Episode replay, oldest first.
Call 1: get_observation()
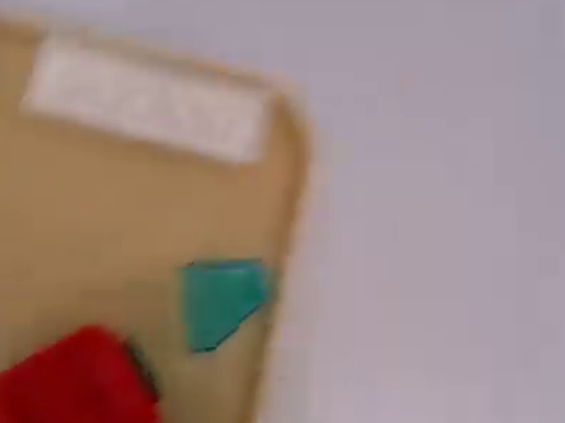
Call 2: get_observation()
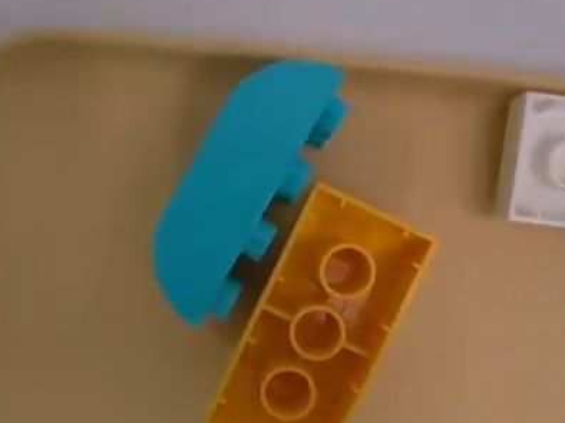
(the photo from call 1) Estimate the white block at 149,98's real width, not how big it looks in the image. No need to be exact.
Around 31 mm across.
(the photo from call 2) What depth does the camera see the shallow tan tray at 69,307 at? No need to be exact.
Close to 158 mm.
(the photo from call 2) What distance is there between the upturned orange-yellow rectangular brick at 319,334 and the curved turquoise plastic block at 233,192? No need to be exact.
Just about 41 mm.
